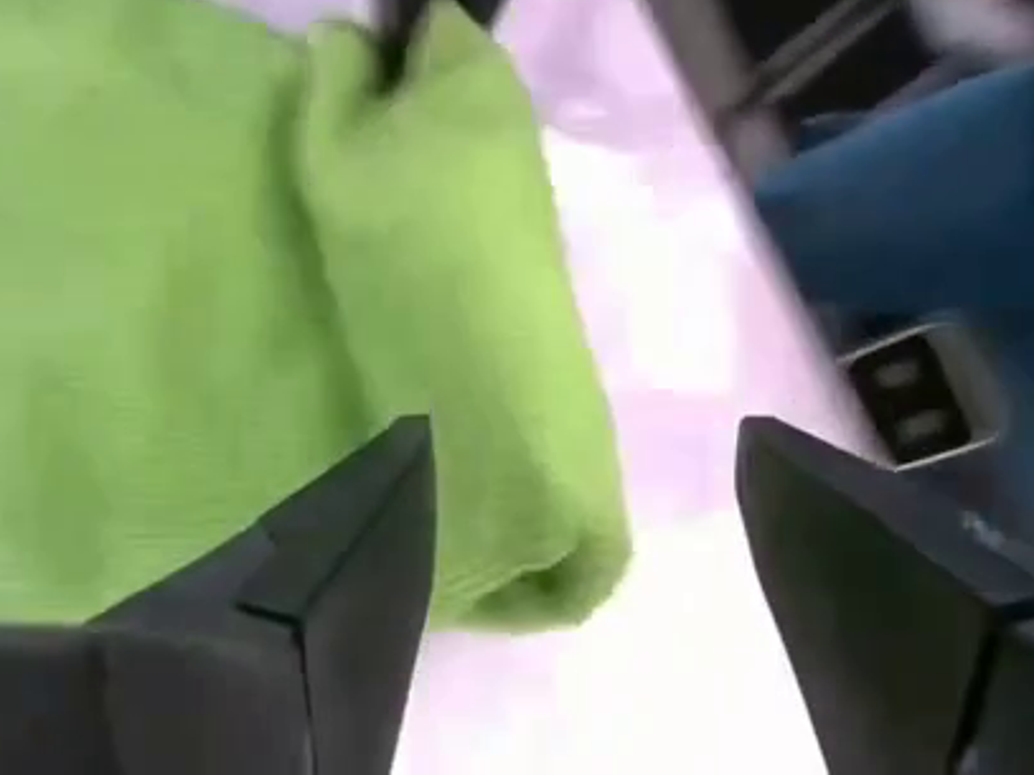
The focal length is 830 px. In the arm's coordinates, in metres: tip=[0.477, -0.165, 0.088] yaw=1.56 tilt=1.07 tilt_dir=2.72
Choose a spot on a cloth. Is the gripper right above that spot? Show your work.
Cloth: pixel (107, 257)
Spot straight below the gripper: (338, 599)
Offset right in the image: about -0.060 m
Offset up in the image: about 0.057 m
Image right, in the arm's axes = (cos(yaw), sin(yaw)) = (cos(1.56), sin(1.56)) = (0.011, 1.000)
Image up, in the arm's axes = (-sin(yaw), cos(yaw)) = (-1.000, 0.011)
Move = offset right * image right + offset up * image up = -0.060 * (0.011, 1.000) + 0.057 * (-1.000, 0.011) = (-0.058, -0.059) m
New position = tip + move = (0.477, -0.165) + (-0.058, -0.059) = (0.419, -0.224) m
Length of the move = sqrt((-0.058)^2 + (-0.059)^2) = 0.083 m
Lined up (within 0.02 m)? 0.083 >= 0.02, so no
